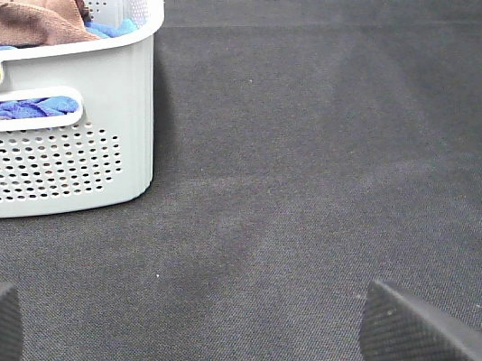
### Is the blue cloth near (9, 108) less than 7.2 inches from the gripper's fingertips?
No.

